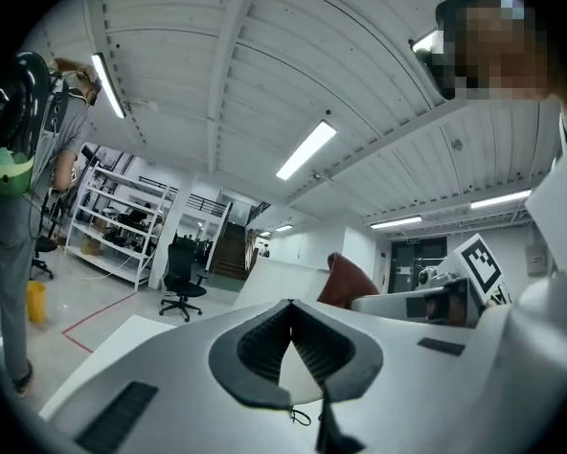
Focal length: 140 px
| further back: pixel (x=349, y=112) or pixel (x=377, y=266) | Pixel (x=377, y=266). |
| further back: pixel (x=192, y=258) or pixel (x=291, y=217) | Pixel (x=291, y=217). |
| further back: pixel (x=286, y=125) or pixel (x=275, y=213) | Pixel (x=275, y=213). |
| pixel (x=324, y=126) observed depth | 1.25m. |
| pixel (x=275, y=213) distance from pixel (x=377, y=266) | 3.55m. |
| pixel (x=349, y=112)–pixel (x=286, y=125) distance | 0.82m. |
